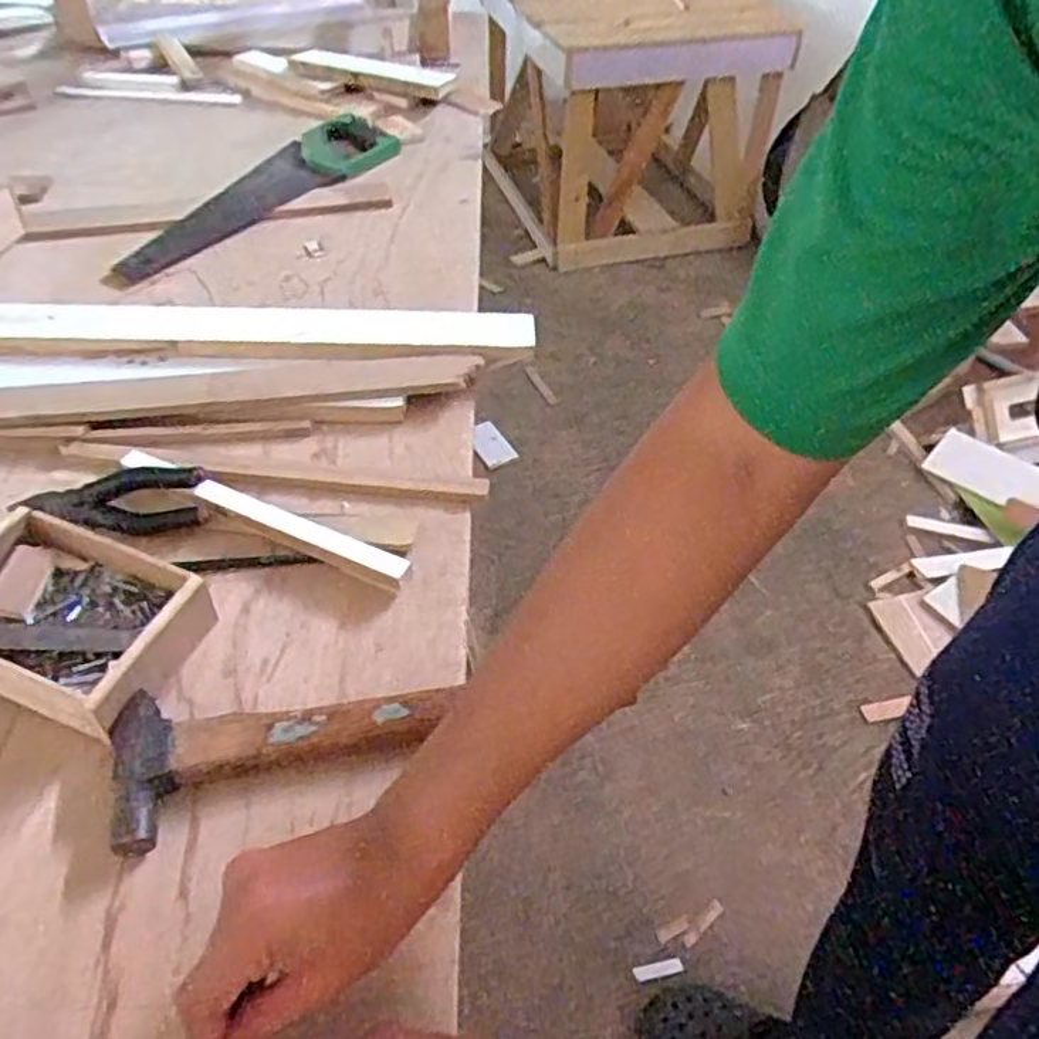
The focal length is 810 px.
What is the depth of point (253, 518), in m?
0.59
